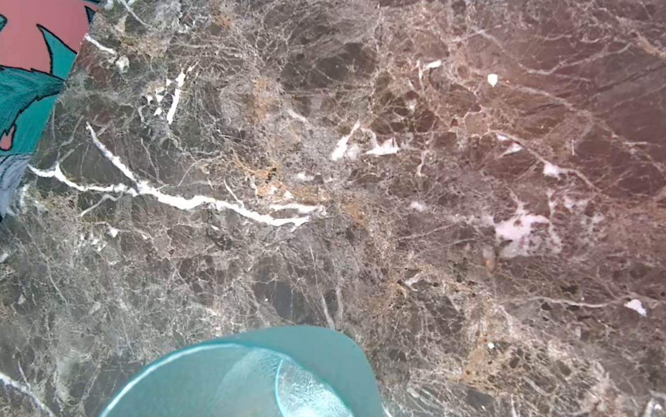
the spot at pixel x=651, y=250 z distance from camera: 5.9 inches
the spot at pixel x=500, y=376 depth: 6.3 inches
depth at the spot at pixel x=422, y=125: 8.3 inches
range to the spot at pixel x=149, y=149: 11.7 inches
the spot at pixel x=6, y=330 range from camera: 12.4 inches
the spot at pixel x=333, y=90–the spot at pixel x=6, y=330 distance: 12.8 inches
